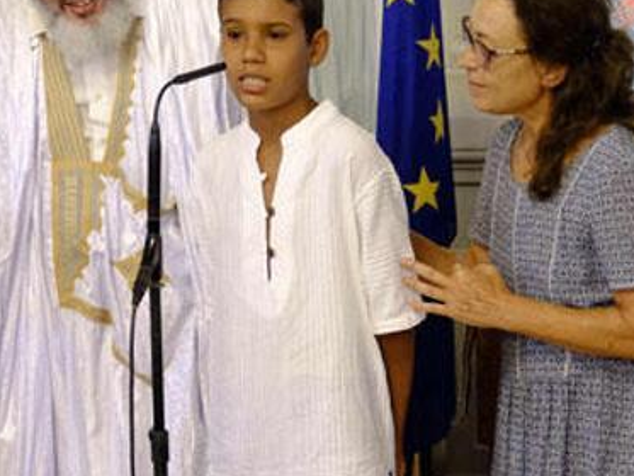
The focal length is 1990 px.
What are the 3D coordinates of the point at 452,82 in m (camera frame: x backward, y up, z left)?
(-5.00, 0.39, -0.34)

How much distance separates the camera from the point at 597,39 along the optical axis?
3.14m

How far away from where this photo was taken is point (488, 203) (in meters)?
3.27

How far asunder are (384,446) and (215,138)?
61 centimetres

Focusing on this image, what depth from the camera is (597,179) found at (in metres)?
3.05

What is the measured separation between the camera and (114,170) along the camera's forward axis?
3655 mm

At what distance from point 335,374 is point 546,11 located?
2.18 ft

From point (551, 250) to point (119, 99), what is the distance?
0.95 meters

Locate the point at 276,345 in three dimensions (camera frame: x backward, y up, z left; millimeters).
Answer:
(-3205, -174, 66)

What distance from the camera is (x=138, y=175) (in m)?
3.65

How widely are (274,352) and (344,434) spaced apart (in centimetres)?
17

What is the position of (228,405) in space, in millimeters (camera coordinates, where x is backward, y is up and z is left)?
(-3267, -274, 145)

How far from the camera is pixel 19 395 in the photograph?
3720 millimetres

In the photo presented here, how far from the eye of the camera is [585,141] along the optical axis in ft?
10.2

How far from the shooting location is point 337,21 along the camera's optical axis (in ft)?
20.2

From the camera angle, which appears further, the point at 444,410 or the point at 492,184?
the point at 444,410

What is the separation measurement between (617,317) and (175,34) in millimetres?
1074

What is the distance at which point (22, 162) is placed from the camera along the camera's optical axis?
3.66 metres

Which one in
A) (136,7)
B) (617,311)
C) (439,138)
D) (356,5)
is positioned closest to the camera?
(617,311)

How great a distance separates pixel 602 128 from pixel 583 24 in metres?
0.17

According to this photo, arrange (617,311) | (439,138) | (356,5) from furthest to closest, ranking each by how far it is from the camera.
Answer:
(356,5), (439,138), (617,311)

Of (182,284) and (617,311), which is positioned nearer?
(617,311)

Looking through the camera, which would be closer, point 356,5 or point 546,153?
point 546,153
